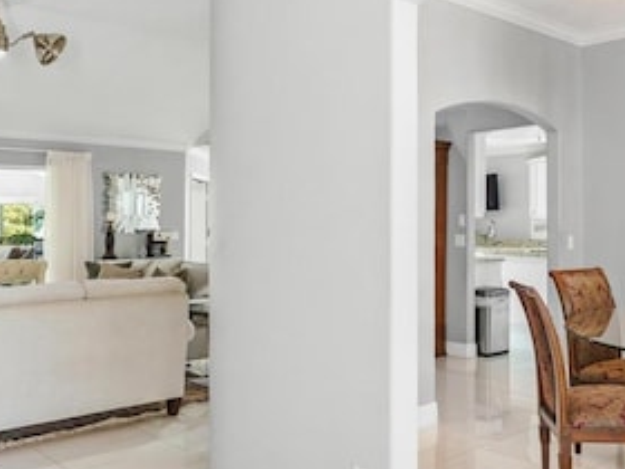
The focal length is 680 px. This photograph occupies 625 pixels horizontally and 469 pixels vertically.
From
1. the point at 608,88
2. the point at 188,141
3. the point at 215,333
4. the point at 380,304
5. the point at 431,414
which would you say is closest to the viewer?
the point at 380,304

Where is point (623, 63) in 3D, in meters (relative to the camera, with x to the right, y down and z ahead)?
(2.38, -1.30, 4.97)

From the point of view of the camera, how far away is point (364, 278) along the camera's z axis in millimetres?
2082

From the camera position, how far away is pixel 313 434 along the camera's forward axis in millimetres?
2278

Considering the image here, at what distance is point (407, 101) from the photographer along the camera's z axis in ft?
6.71

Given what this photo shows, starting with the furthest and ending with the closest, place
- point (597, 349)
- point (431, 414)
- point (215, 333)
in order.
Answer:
1. point (431, 414)
2. point (597, 349)
3. point (215, 333)

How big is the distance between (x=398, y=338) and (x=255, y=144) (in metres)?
0.96

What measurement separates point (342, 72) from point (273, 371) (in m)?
1.09

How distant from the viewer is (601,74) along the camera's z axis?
201 inches

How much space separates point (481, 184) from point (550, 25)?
1652mm

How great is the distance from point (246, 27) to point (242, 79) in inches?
7.6

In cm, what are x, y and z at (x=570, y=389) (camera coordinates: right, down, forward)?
(109, 65, 277)

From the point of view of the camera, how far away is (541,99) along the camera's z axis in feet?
16.1

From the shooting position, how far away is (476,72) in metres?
4.47

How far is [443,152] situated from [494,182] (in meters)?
4.77

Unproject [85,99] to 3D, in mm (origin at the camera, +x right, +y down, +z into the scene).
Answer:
(-2590, -1565, 7997)

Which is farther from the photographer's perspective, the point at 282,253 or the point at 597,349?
the point at 597,349

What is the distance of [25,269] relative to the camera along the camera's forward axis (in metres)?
7.42

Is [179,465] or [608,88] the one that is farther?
[608,88]

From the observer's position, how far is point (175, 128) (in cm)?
926

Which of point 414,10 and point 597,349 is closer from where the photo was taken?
point 414,10

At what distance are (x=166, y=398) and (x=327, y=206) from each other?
270 cm

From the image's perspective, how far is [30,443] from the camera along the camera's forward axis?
13.1 feet
